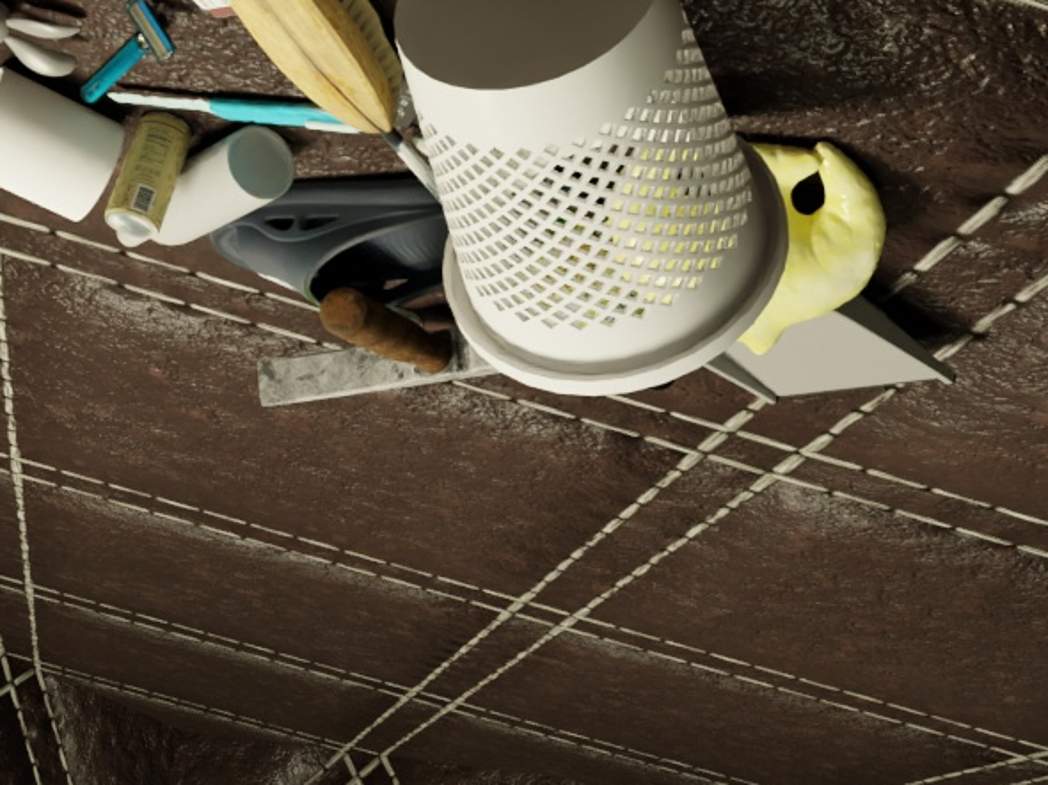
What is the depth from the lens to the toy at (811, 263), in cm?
100.1
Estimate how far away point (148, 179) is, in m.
1.082
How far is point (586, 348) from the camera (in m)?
1.176
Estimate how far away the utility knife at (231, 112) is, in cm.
106.1
